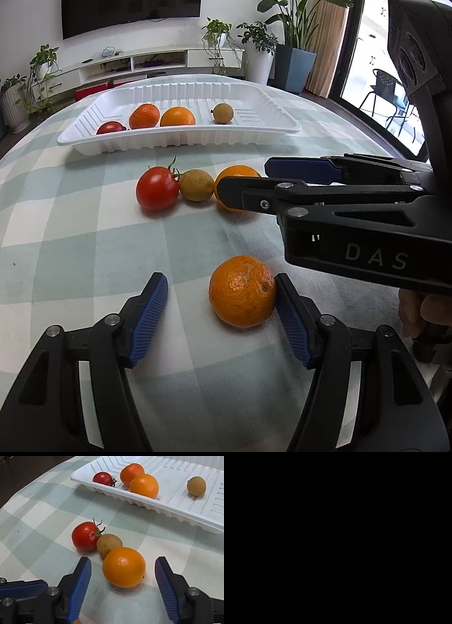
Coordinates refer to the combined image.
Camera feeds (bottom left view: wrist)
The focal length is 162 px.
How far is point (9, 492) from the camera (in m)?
1.784
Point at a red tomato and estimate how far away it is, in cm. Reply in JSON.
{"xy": [85, 536], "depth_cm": 16.8}
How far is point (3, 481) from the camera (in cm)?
231.4
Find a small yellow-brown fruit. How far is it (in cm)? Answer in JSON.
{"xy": [109, 545], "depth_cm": 15.7}
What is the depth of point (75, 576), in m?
0.094
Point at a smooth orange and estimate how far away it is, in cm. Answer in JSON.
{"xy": [123, 567], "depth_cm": 12.6}
